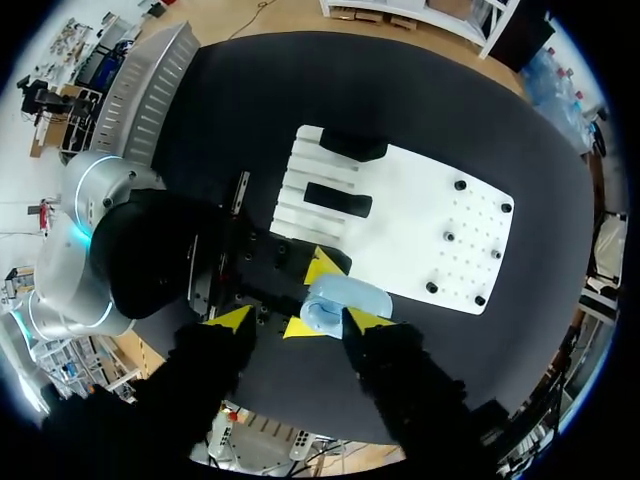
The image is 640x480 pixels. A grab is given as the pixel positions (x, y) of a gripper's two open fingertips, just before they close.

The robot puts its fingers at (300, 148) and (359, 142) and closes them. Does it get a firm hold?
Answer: No

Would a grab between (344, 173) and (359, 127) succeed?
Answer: Yes

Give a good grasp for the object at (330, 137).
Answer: [[346, 169], [358, 131]]

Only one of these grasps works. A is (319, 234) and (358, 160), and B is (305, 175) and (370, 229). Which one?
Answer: B

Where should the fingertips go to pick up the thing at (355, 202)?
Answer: [[332, 220], [343, 181]]

